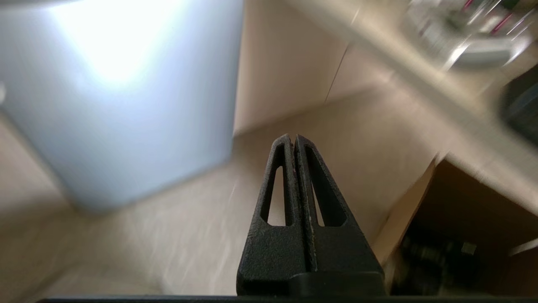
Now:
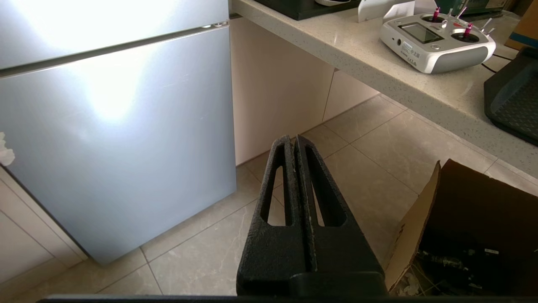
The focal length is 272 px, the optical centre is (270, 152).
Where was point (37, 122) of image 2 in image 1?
[31, 64]
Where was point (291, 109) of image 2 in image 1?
[296, 85]
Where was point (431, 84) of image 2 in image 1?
[447, 81]
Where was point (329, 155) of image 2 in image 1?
[327, 137]
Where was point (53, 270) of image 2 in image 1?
[40, 215]
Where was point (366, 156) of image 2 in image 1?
[363, 143]
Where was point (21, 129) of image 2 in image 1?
[13, 69]
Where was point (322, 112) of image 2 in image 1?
[326, 92]
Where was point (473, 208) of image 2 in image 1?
[458, 208]
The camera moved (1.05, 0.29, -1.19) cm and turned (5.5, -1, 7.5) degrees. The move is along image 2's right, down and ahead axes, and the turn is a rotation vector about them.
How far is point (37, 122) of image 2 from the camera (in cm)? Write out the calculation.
Match in image 1: (31, 64)
Lens distortion: small
Without the rotation = (31, 64) rotated by (-5.5, 1, -7.5) degrees = (37, 123)
Disparity in y = 123 - 122 = 1 px, too small to triangulate
Estimated depth ≈ 60.9 cm
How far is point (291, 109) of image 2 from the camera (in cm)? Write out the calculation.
Match in image 1: (296, 85)
Lens distortion: small
Without the rotation = (296, 85) rotated by (-5.5, 1, -7.5) degrees = (293, 109)
Disparity in x = 293 - 291 = 2 px, too small to triangulate
Estimated depth ≈ 137.0 cm
